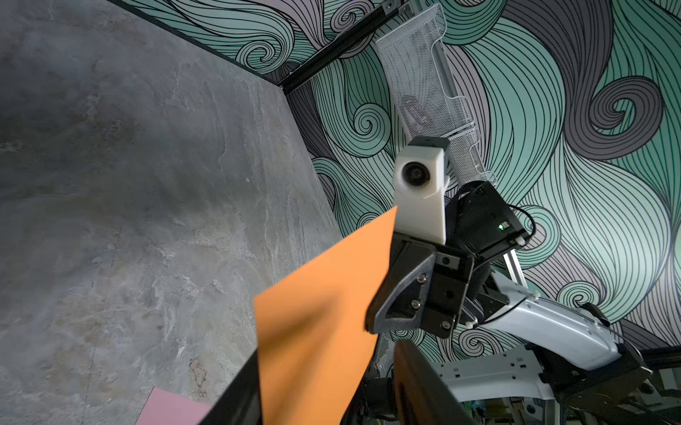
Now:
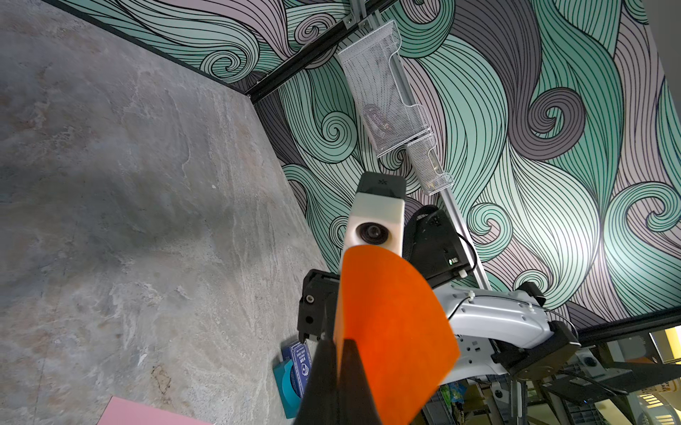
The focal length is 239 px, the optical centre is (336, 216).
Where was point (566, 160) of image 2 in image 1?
[633, 160]
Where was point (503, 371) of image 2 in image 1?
[550, 395]
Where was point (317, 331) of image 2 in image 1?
moved
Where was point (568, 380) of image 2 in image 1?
[617, 406]
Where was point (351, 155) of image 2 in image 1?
[383, 149]
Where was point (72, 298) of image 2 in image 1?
[119, 289]
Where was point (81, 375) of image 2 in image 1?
[127, 365]
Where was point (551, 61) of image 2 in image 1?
[624, 46]
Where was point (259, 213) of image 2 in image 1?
[289, 207]
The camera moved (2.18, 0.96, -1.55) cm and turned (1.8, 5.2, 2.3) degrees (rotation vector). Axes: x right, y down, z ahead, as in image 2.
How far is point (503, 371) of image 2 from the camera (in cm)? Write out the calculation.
In image 1: (550, 395)
Lens distortion: small, but non-square pixels can throw off triangulation
Estimated depth ≈ 39.5 cm
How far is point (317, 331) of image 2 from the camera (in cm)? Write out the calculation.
In image 1: it moved, so can't triangulate
Estimated depth ≈ 21.1 cm
